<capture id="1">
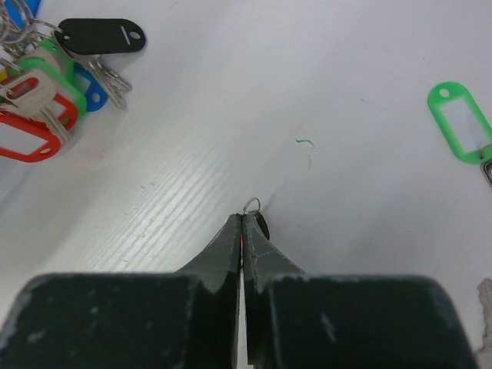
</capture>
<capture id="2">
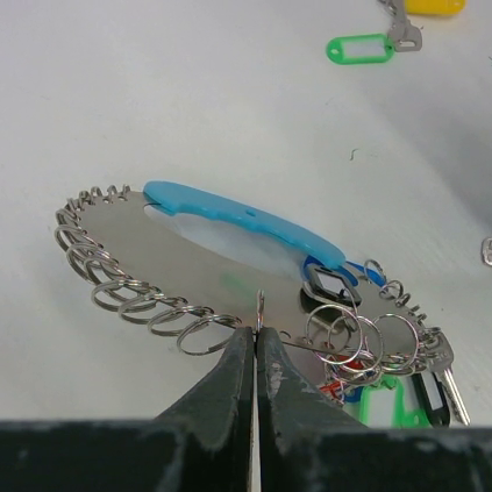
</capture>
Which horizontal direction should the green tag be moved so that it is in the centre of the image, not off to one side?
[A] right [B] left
B
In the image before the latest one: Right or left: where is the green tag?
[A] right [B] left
A
